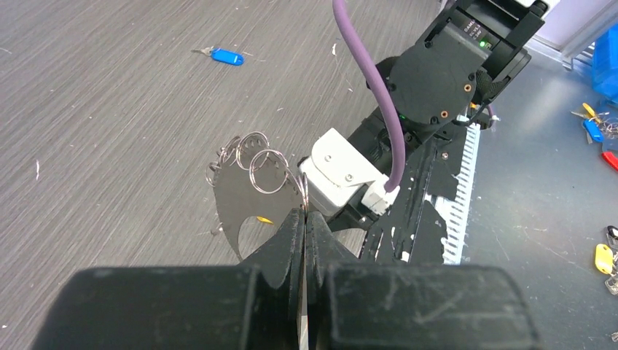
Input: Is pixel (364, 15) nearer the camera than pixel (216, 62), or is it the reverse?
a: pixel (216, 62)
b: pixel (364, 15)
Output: a: pixel (216, 62)
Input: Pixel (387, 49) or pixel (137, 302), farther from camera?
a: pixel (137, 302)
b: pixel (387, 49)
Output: b: pixel (387, 49)
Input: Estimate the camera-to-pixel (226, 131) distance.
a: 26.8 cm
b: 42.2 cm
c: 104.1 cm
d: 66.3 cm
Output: b: 42.2 cm
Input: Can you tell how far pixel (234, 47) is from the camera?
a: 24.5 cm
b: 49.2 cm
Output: b: 49.2 cm
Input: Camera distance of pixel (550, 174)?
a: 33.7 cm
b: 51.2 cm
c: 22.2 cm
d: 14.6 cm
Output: b: 51.2 cm
